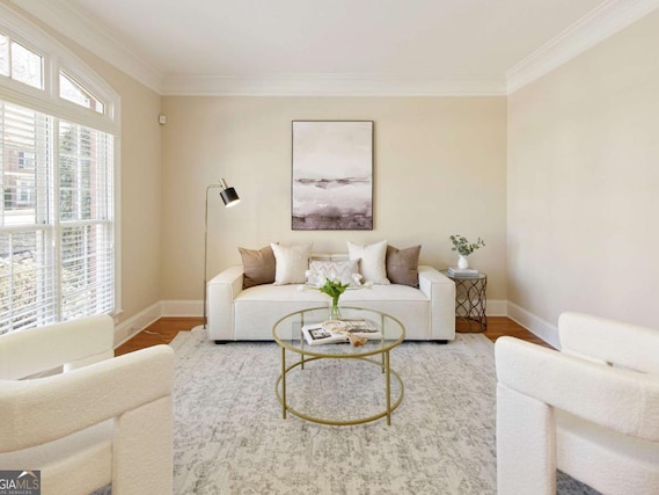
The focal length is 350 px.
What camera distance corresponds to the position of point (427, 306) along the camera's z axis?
3347 millimetres

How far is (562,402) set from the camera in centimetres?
120

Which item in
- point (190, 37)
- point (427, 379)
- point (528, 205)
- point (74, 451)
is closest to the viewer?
point (74, 451)

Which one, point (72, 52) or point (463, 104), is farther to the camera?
point (463, 104)

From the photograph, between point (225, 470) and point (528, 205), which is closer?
point (225, 470)

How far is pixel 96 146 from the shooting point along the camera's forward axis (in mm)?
3108

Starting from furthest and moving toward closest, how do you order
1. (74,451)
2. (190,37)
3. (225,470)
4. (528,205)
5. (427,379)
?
(528,205), (190,37), (427,379), (225,470), (74,451)

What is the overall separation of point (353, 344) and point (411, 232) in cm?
232

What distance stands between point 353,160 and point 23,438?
3.68 m

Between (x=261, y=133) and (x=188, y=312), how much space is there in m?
2.32

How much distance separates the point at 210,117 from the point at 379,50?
208 centimetres

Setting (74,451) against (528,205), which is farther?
(528,205)

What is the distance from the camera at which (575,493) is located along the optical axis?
5.11ft

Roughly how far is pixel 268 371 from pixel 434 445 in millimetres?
1408

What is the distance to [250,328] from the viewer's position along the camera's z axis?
3.36 metres

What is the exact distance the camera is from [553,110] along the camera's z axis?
131 inches

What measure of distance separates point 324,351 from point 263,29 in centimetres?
264

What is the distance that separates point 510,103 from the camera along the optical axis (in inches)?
160

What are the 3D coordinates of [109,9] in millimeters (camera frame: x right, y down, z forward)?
(-1668, -1801, 2706)

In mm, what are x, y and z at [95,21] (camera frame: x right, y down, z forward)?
(-1868, -1805, 2853)

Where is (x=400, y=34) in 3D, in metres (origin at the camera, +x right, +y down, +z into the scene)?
(0.61, -1.84, 3.03)

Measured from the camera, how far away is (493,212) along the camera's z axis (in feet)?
13.7

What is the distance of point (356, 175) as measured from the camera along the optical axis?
4.15 m
